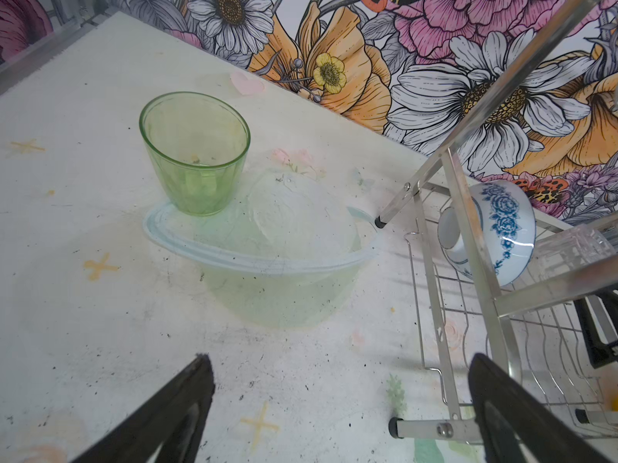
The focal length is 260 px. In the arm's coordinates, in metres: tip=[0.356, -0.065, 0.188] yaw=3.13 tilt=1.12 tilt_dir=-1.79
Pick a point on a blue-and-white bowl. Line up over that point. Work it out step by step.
Blue-and-white bowl: at (500, 198)
Where the gripper would land: (259, 399)
Gap right in the image: about 0.192 m
Gap up in the image: about 0.160 m
Image right, in the arm's axes = (cos(yaw), sin(yaw)) = (cos(3.13), sin(3.13)) = (-1.000, 0.012)
Image up, in the arm's axes = (-sin(yaw), cos(yaw)) = (-0.012, -1.000)
Move = gap right * image right + gap up * image up = 0.192 * (-1.000, 0.012) + 0.160 * (-0.012, -1.000) = (-0.194, -0.158) m
New position = tip + move = (0.356, -0.065) + (-0.194, -0.158) = (0.162, -0.223) m
Distance to move = sqrt((-0.194)^2 + (-0.158)^2) = 0.250 m
Lined up already (within 0.02 m)? 0.250 >= 0.02, so no
